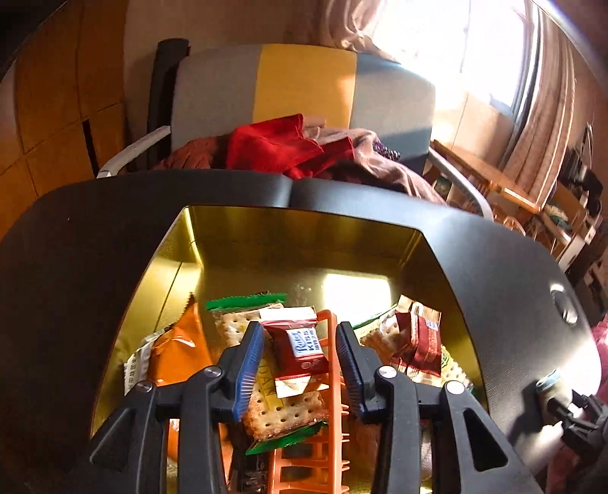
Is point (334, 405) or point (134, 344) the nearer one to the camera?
point (334, 405)

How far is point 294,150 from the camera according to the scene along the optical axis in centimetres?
58.3

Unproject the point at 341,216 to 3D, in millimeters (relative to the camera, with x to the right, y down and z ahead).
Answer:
(46, -53, 246)

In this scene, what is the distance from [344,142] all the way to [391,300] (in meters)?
0.471

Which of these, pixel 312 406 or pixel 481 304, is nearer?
pixel 312 406

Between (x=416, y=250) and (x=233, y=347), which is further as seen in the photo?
(x=416, y=250)

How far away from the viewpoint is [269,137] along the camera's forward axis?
666 millimetres

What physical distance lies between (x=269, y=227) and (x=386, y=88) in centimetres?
88.0

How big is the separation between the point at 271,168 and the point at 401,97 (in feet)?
2.194

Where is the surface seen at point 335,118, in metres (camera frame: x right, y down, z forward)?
(0.140, -0.569, 0.767)

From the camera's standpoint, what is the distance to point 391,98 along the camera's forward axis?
0.707m

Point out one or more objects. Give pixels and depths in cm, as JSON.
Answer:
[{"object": "orange plastic rack", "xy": [334, 419], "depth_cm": 10.4}, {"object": "orange wrapper", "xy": [178, 349], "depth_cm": 11.4}, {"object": "red Kiss candy packet", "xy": [300, 349], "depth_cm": 12.8}]

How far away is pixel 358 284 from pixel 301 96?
2.685ft

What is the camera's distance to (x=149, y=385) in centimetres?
6.4

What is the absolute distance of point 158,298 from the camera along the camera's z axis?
18.6cm

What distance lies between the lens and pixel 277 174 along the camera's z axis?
426 mm

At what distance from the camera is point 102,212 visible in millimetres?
313

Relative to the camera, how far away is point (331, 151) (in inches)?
21.88
